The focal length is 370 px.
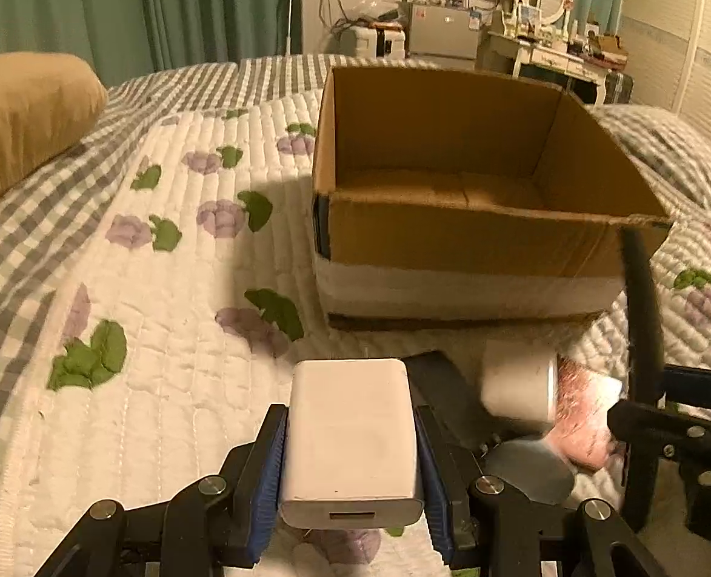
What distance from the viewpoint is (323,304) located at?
0.225 m

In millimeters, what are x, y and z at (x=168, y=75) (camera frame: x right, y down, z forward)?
(-313, -371, 502)

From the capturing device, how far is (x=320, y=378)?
115 millimetres

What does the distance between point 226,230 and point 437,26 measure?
78.00 inches

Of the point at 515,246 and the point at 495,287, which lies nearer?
the point at 515,246

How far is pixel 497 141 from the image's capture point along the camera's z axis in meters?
0.325

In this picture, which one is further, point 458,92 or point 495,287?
point 458,92

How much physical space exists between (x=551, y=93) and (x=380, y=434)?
0.339m

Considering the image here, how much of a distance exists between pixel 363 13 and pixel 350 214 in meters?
2.075

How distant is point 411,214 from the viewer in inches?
6.41

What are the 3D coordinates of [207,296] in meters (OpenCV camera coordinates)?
(-0.089, 0.004, 0.212)

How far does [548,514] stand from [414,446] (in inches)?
1.64

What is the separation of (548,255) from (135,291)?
218mm

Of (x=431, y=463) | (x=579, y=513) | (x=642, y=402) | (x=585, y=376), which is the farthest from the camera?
(x=585, y=376)

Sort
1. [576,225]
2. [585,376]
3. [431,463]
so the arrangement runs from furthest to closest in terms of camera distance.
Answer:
[585,376], [576,225], [431,463]

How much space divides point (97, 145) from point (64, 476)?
0.277 m

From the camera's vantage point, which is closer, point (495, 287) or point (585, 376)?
point (495, 287)

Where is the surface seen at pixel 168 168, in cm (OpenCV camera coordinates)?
(-17.6, -11.8, 30.9)

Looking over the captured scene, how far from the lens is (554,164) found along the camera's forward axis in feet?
1.027

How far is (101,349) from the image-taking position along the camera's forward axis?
5.03 inches

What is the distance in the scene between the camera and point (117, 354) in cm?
13.2

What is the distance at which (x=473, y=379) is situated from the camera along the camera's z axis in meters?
0.222

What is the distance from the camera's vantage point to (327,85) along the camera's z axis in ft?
0.806
